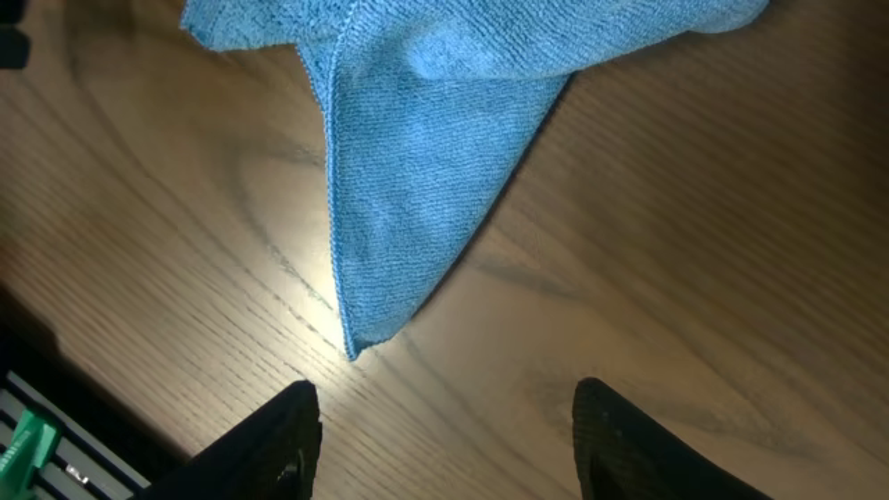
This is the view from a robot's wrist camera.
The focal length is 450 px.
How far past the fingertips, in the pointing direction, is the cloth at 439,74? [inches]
~4.4 in
